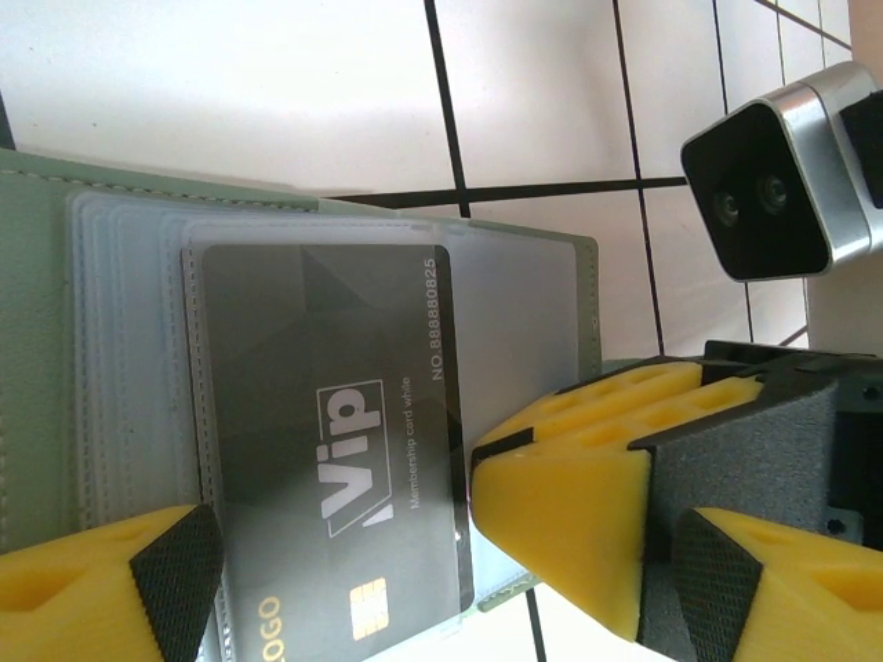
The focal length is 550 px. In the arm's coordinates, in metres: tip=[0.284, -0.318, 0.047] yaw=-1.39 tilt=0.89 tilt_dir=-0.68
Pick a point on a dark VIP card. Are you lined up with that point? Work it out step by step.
Dark VIP card: pixel (333, 457)
Where the gripper would land, going straight down: (352, 503)
Gap right in the image ≈ -0.004 m
Gap up in the image ≈ 0.010 m
Image right, in the arm's axes = (cos(yaw), sin(yaw)) = (cos(-1.39), sin(-1.39)) = (0.180, -0.984)
Image up, in the arm's axes = (-sin(yaw), cos(yaw)) = (0.984, 0.180)
Move = gap right × image right + gap up × image up = -0.004 × (0.180, -0.984) + 0.010 × (0.984, 0.180) = (0.009, 0.006) m
Target = tip + move = (0.284, -0.318) + (0.009, 0.006) = (0.293, -0.312) m
Distance to move = √(0.009² + 0.006²) = 0.011 m
Lined up (within 0.02 m)? 0.011 < 0.02, so yes
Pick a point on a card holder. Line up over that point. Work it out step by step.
Card holder: pixel (538, 317)
Where the gripper would land, going straight down: (352, 503)
Gap right in the image ≈ 0.064 m
Gap up in the image ≈ 0.043 m
Image right, in the arm's axes = (cos(yaw), sin(yaw)) = (cos(-1.39), sin(-1.39)) = (0.180, -0.984)
Image up, in the arm's axes = (-sin(yaw), cos(yaw)) = (0.984, 0.180)
Move = gap right × image right + gap up × image up = 0.064 × (0.180, -0.984) + 0.043 × (0.984, 0.180) = (0.054, -0.055) m
Target = tip + move = (0.284, -0.318) + (0.054, -0.055) = (0.338, -0.373) m
Distance to move = √(0.054² + (-0.055)²) = 0.077 m
Lined up before the move (within 0.02 m)? 0.077 ≥ 0.02, so no
